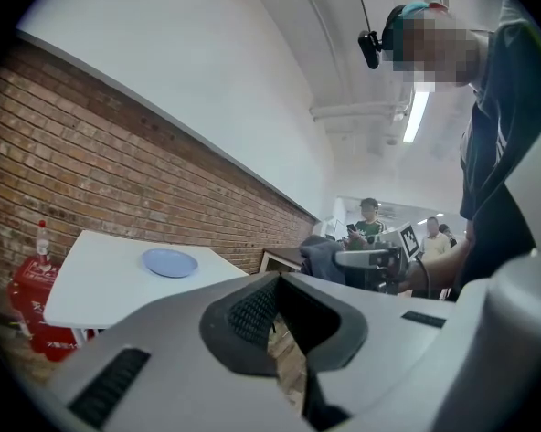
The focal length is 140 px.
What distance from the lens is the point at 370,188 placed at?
274.1 centimetres

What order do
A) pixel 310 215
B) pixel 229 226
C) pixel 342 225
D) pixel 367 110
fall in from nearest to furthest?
pixel 229 226 < pixel 367 110 < pixel 310 215 < pixel 342 225

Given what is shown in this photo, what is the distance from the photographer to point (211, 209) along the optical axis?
100.8 centimetres

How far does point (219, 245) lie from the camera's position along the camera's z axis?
1.130 m

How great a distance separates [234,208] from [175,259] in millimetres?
660

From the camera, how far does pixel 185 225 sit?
85.7cm

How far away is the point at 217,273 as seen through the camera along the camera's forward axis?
0.669 metres

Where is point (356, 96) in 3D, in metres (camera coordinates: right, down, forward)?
(1.304, -1.832, 1.438)

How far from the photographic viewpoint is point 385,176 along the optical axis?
2.531m

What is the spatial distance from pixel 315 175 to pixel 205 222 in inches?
77.05

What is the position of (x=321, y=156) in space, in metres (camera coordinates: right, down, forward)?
(0.950, -1.119, 2.349)

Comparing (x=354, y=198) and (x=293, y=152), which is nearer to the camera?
(x=293, y=152)

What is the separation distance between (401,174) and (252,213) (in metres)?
3.416

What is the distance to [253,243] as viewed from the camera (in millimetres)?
1493

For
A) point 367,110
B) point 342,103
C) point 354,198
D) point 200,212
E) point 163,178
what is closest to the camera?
point 163,178

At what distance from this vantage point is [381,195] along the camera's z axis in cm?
259.1

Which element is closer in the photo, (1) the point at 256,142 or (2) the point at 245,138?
(2) the point at 245,138

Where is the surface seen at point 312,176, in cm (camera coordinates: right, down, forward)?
(67.6, -64.1, 212.1)

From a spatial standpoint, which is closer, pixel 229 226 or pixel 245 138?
pixel 245 138

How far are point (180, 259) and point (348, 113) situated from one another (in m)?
2.468

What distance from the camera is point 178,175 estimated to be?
757 mm

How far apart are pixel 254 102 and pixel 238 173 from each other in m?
0.612

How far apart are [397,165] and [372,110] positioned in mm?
1911
